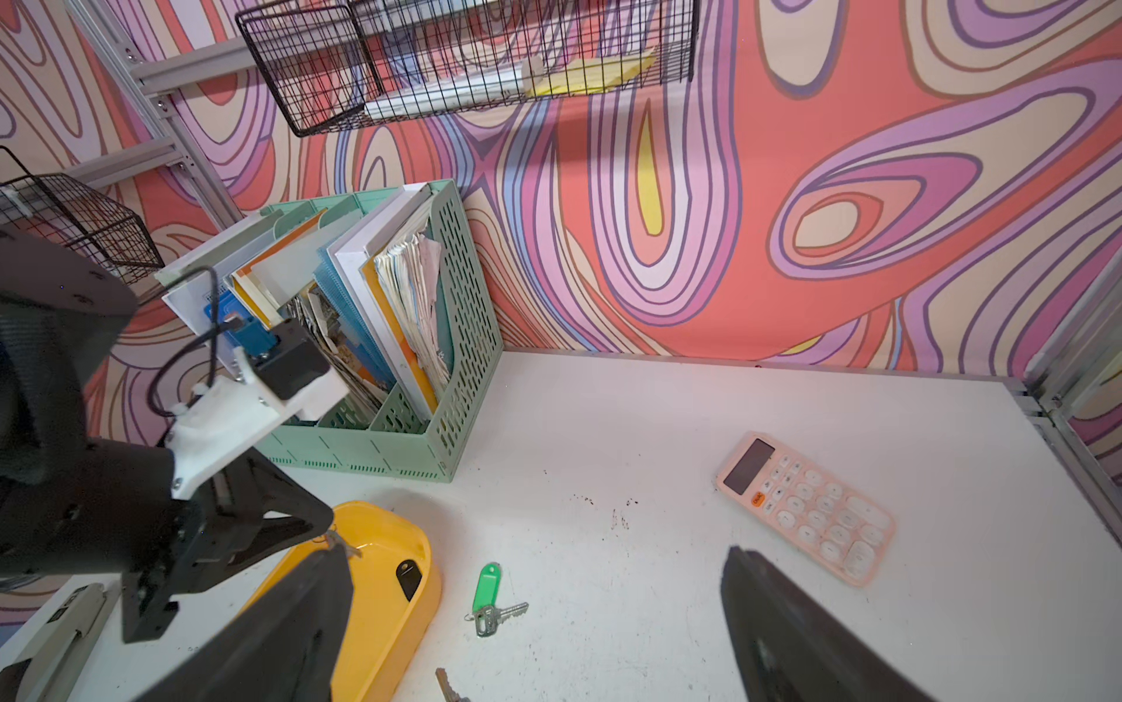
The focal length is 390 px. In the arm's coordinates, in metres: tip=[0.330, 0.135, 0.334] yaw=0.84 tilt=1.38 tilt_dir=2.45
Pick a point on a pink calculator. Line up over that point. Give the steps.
Pink calculator: at (827, 518)
Spot straight below the gripper: below the picture
Offset right in the picture ~ 0.233 m
Offset up in the picture ~ 0.171 m
Picture right, in the arm's axes = (cos(yaw), sin(yaw)) = (cos(0.84), sin(0.84)) = (0.667, 0.745)
Picture up, in the arm's axes = (-sin(yaw), cos(yaw)) = (-0.745, 0.667)
Move = offset right * picture right + offset up * picture up = 0.233 * (0.667, 0.745) + 0.171 * (-0.745, 0.667) = (0.028, 0.288) m
New position = tip + move = (0.330, 0.135) + (0.028, 0.288) = (0.358, 0.423) m
Length of the move = sqrt(0.028**2 + 0.288**2) = 0.289 m
Lined up before moving (within 0.02 m)? 0.289 >= 0.02, so no
